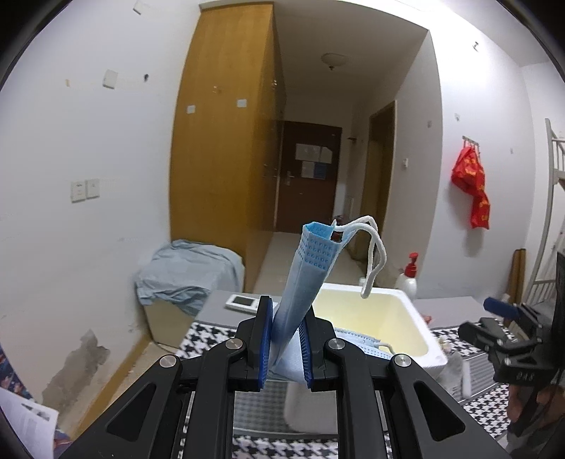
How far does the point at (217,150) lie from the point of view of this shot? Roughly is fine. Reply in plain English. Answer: Close to 1.3 meters.
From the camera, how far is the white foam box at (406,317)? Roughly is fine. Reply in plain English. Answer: 0.3 meters from the camera.
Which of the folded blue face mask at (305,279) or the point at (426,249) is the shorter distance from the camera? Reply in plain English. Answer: Going with the folded blue face mask at (305,279).
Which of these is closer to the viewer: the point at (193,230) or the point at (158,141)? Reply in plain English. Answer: Pretty sure it's the point at (158,141).
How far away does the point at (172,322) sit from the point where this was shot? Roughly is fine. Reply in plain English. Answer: The depth is 1.1 meters.
